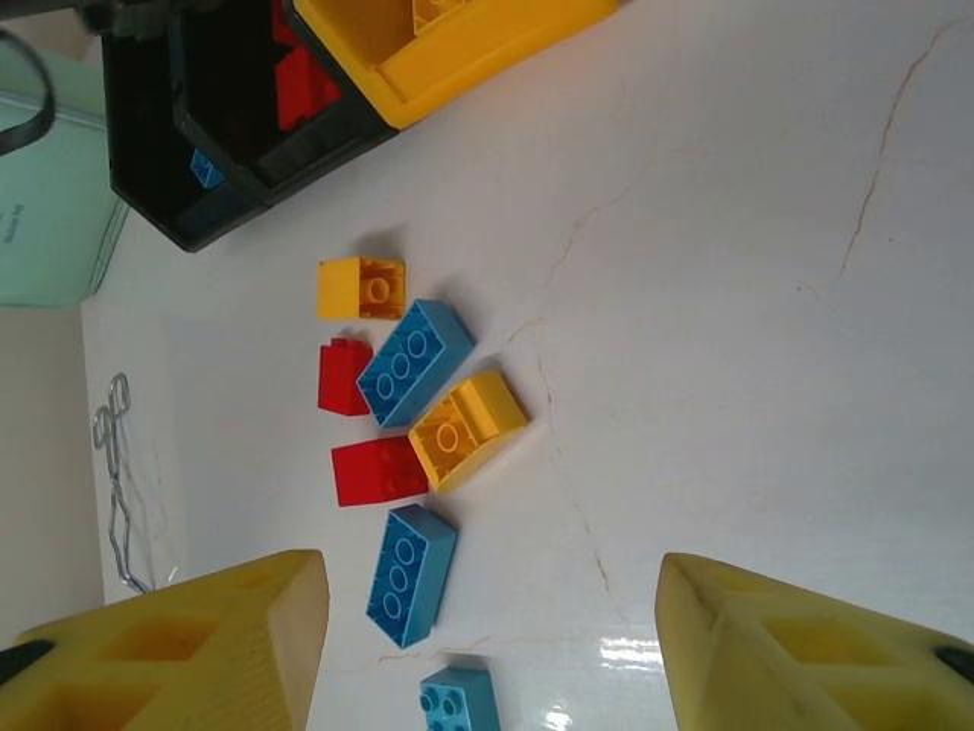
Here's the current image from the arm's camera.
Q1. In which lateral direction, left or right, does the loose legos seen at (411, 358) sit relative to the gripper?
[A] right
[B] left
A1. [B]

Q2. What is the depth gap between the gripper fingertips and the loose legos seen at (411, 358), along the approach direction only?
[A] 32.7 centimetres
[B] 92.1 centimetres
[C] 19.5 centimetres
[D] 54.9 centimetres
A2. [C]

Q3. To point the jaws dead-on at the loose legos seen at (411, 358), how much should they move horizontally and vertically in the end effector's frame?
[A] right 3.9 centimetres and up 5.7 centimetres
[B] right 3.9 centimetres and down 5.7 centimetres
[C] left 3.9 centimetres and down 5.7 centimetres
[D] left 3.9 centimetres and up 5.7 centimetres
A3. [C]

